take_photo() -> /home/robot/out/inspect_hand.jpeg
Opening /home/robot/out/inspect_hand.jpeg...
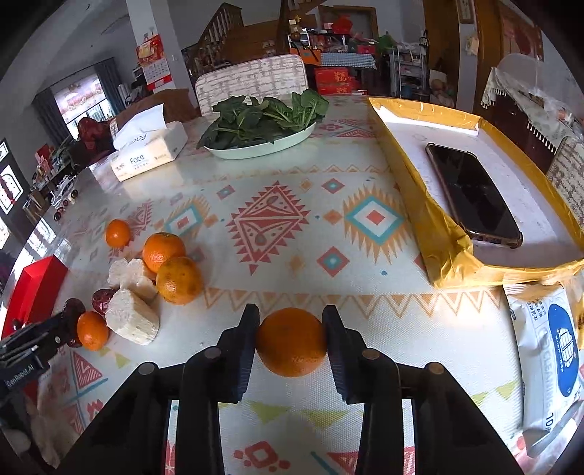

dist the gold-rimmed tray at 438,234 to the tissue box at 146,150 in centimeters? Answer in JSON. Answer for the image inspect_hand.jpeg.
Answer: {"answer_cm": 41.2}
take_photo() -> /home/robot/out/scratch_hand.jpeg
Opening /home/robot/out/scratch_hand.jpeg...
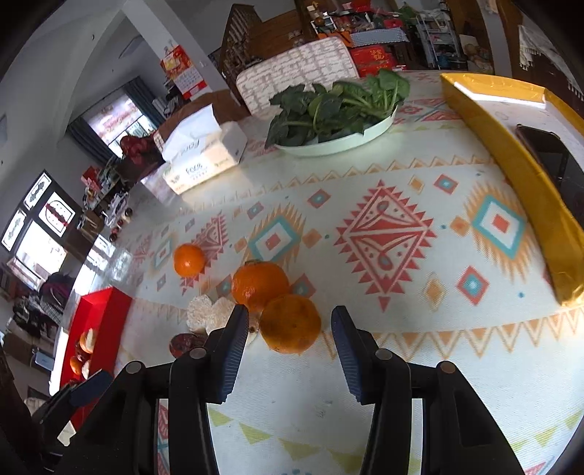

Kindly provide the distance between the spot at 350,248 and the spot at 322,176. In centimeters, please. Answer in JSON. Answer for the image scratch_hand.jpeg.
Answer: {"answer_cm": 9.7}
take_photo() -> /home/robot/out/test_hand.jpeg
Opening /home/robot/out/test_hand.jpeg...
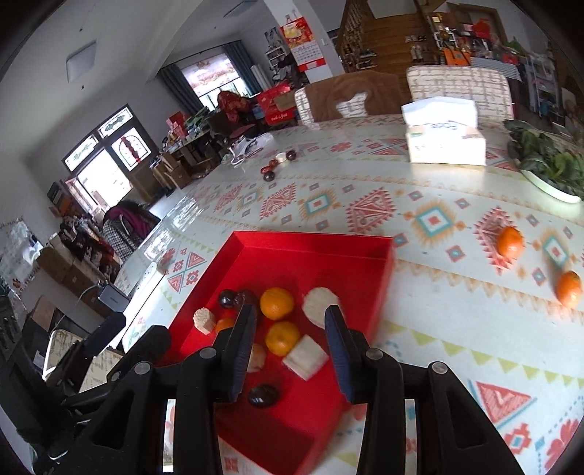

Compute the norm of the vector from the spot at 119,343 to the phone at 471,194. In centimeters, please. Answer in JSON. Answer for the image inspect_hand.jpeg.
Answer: {"answer_cm": 34.2}
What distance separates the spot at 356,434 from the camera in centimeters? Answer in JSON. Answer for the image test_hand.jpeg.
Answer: {"answer_cm": 13.0}
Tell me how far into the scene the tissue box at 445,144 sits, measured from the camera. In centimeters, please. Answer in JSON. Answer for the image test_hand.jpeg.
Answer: {"answer_cm": 25.5}
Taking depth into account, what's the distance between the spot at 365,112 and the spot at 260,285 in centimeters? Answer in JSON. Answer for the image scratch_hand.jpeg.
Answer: {"answer_cm": 18.8}
